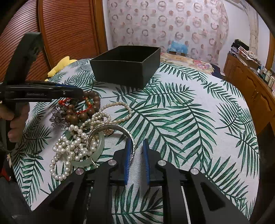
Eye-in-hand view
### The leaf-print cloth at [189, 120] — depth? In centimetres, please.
roughly 14.9 cm

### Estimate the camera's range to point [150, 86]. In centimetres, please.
roughly 21.0 cm

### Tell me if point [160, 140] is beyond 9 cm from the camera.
yes

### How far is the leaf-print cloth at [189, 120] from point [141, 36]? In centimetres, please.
roughly 213.7 cm

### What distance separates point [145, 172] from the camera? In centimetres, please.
roughly 10.8 cm

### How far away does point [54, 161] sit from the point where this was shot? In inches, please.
roughly 4.3 in

